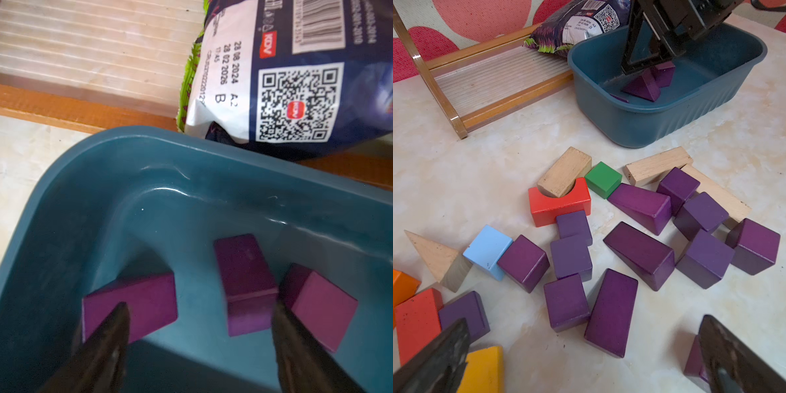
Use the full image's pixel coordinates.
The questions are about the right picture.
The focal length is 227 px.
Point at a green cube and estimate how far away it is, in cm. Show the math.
Pixel: (603, 179)
Opposite edges: (590, 170), (615, 189)
Size in the image = √((615 − 590)² + (189 − 170)²) = 31 px
Actual size ≈ 3.4 cm
Depth = focal length × actual size ÷ size in the image = 227 × 3.4 ÷ 31 = 24.9 cm
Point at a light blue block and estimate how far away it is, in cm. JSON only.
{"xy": [487, 252], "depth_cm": 18.7}
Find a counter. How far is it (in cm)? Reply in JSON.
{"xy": [402, 157], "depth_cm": 28.8}
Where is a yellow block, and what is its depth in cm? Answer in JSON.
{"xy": [482, 375], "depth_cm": 15.4}
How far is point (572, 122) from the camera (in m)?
0.319
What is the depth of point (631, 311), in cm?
17.4
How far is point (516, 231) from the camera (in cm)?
23.0
